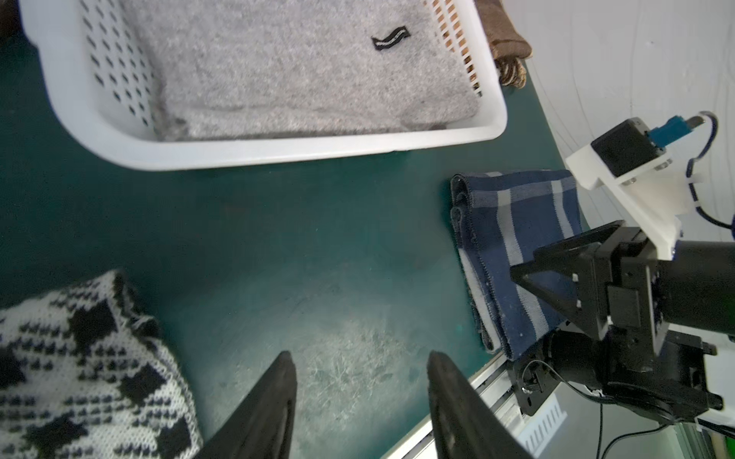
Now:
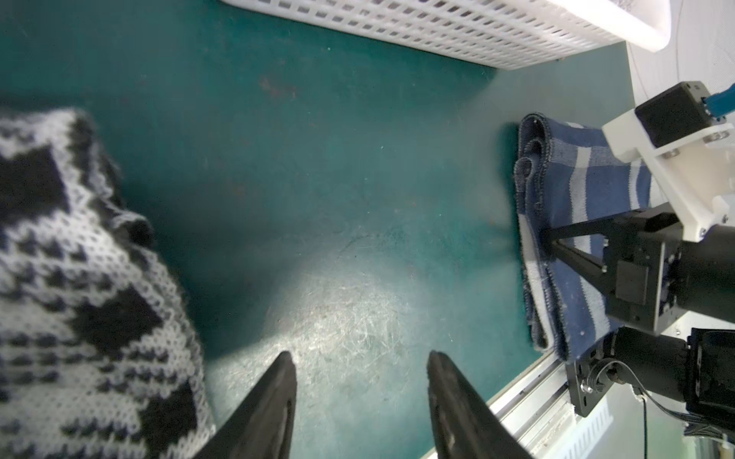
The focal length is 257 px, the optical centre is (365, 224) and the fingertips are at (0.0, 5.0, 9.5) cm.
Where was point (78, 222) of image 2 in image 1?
[121, 335]
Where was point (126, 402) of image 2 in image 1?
[148, 432]
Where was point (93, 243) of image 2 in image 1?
[128, 344]
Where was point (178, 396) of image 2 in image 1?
[178, 426]
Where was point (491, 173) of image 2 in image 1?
[430, 221]
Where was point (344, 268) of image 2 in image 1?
[295, 323]
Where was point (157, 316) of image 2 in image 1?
[162, 378]
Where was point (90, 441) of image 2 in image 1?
[129, 457]
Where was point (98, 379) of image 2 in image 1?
[132, 419]
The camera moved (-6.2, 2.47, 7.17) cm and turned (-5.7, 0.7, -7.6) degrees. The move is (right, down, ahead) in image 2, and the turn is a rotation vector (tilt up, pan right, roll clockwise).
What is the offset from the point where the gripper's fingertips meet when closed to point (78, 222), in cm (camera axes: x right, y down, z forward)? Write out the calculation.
In image 1: (121, 335)
Lens distortion: small, but non-square pixels can throw off triangulation
Estimated depth ≈ 7.6 cm
Right of the camera = (x − centre x) × depth ÷ focal length = (78 − 365) × 7.6 ÷ 257 = -8.5 cm
Down from the camera = (y − centre y) × depth ÷ focal length = (222 − 224) × 7.6 ÷ 257 = -0.1 cm
Offset = (right, down, depth) − fingertips = (-8.5, -0.1, 7.6) − (0.0, 5.0, 9.5) = (-8.5, -5.1, -1.9) cm
Between the fingers? no
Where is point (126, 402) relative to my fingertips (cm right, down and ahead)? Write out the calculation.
In image 1: (148, 432)
Lens distortion: small, but non-square pixels can throw off triangulation
Estimated depth ≈ 8.4 cm
Right of the camera ≈ -7.9 cm
Down from the camera ≈ 5.5 cm
Offset = (right, down, depth) − fingertips = (-7.9, 5.5, 8.4) − (0.0, 5.0, 9.5) = (-7.9, 0.5, -1.1) cm
Between the fingers? no
